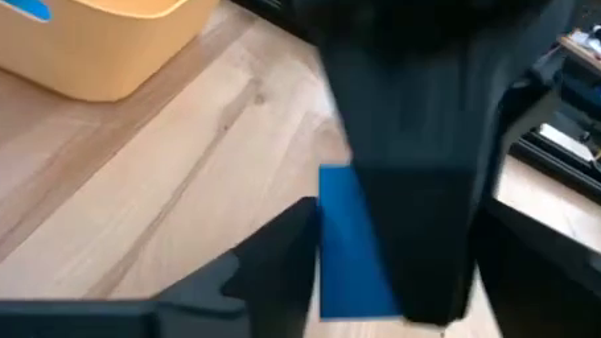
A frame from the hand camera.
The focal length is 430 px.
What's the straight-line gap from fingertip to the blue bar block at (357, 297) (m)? About 0.023 m
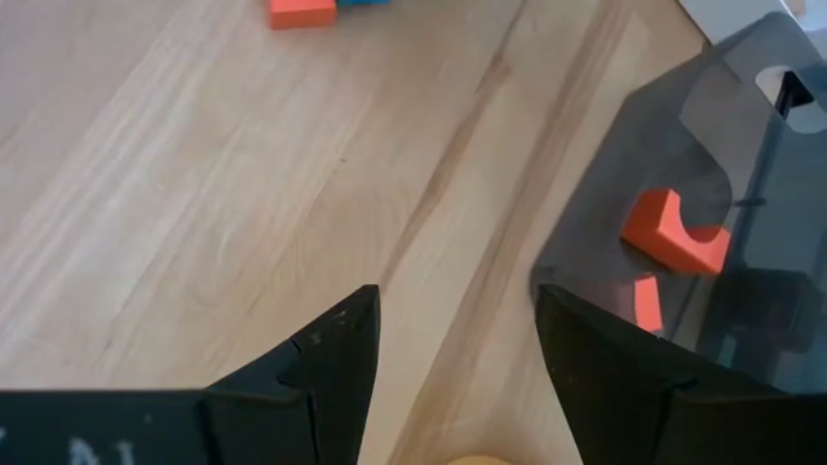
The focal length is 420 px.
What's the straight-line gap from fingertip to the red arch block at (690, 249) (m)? About 0.199 m
